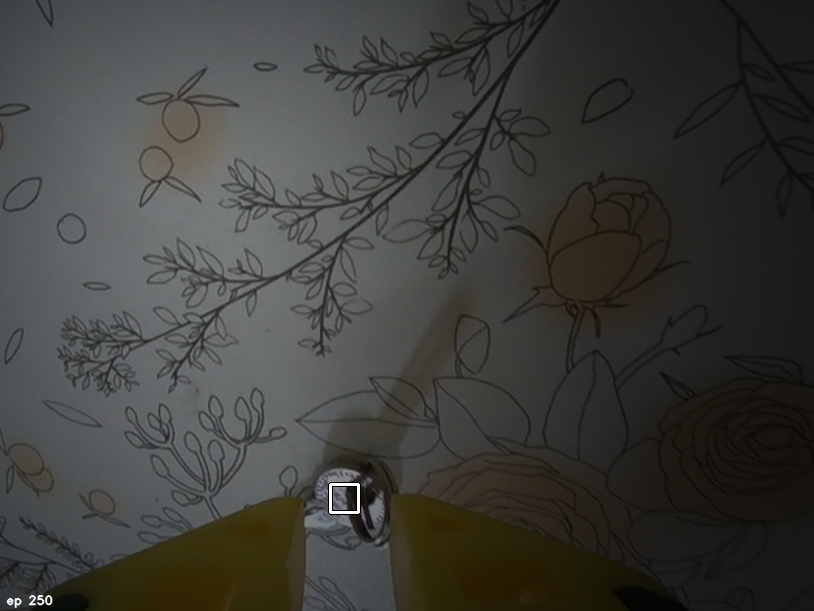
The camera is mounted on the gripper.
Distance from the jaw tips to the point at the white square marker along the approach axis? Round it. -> approx. 2 cm
